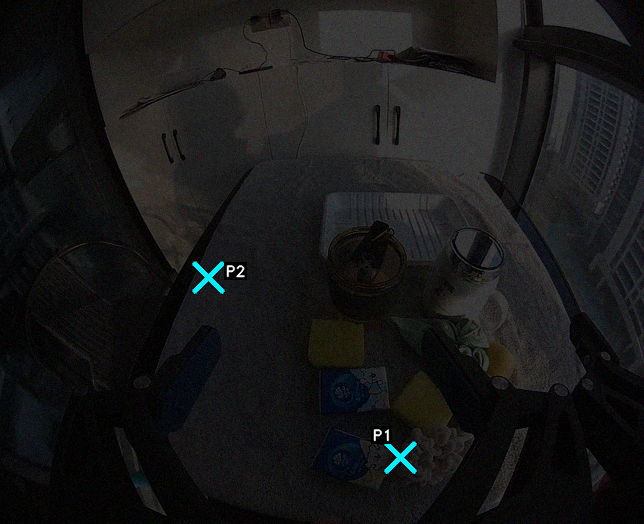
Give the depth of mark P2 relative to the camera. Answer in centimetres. ~40.7 centimetres
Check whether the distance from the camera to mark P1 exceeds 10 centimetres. yes
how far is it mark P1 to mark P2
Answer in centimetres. ~38.9 centimetres
